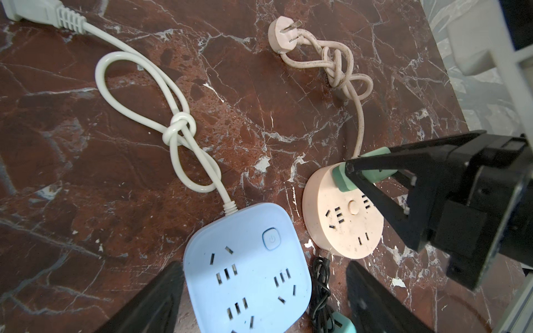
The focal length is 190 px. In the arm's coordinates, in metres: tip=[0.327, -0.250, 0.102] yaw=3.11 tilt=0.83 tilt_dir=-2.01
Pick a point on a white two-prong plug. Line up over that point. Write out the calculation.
White two-prong plug: at (284, 36)
Going straight down, the gripper lands at: (232, 255)
Gap right in the image ≈ 0.052 m
Gap up in the image ≈ 0.226 m
Image right, in the arm's axes = (cos(yaw), sin(yaw)) = (cos(3.11), sin(3.11)) = (-1.000, 0.032)
Image up, in the arm's axes = (-sin(yaw), cos(yaw)) = (-0.032, -1.000)
Move = gap right × image right + gap up × image up = 0.052 × (-1.000, 0.032) + 0.226 × (-0.032, -1.000) = (-0.059, -0.224) m
Target = tip + move = (0.327, -0.250) + (-0.059, -0.224) = (0.268, -0.474) m
Distance to move = √((-0.059)² + (-0.224)²) = 0.232 m
Lined up before the move (within 0.02 m)? 0.232 ≥ 0.02, so no
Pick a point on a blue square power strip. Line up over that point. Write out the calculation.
Blue square power strip: at (245, 265)
Going straight down, the gripper lands at: (232, 255)
Gap right in the image ≈ 0.011 m
Gap up in the image ≈ -0.008 m
Image right, in the arm's axes = (cos(yaw), sin(yaw)) = (cos(3.11), sin(3.11)) = (-1.000, 0.032)
Image up, in the arm's axes = (-sin(yaw), cos(yaw)) = (-0.032, -1.000)
Move = gap right × image right + gap up × image up = 0.011 × (-1.000, 0.032) + (-0.008) × (-0.032, -1.000) = (-0.011, 0.008) m
Target = tip + move = (0.327, -0.250) + (-0.011, 0.008) = (0.316, -0.242) m
Distance to move = √((-0.011)² + 0.008²) = 0.014 m
Lined up before the move (within 0.02 m)? 0.014 < 0.02, so yes
